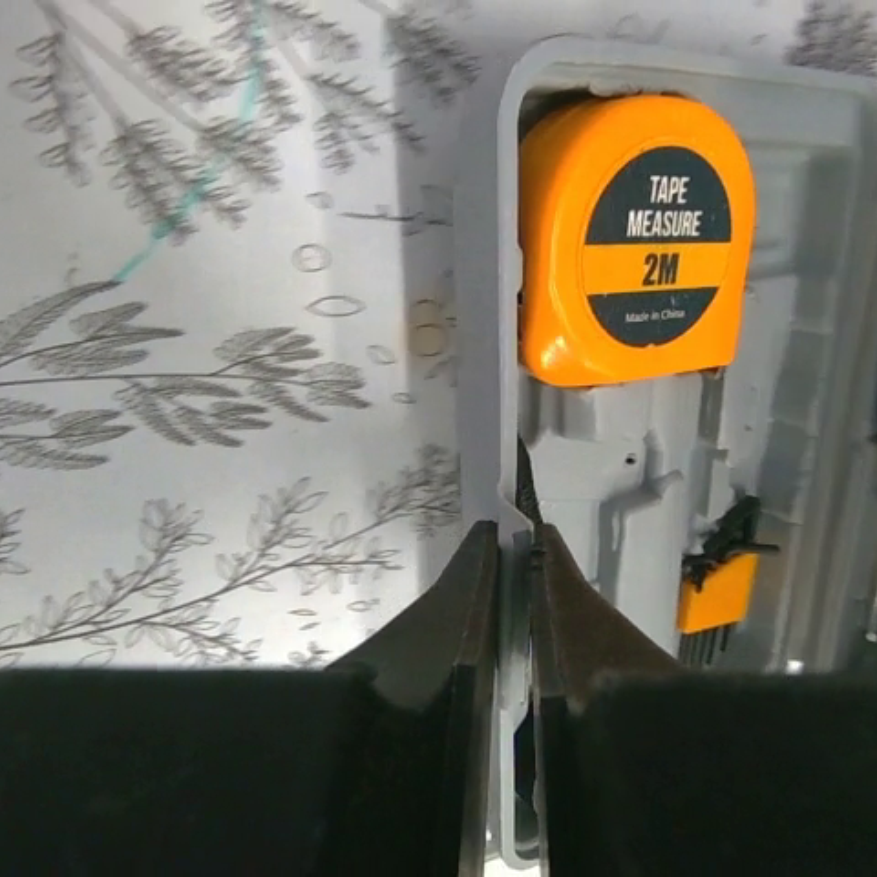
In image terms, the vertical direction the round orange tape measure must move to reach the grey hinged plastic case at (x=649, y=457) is down.
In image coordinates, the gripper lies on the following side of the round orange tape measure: left.
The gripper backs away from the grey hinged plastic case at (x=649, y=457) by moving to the left.
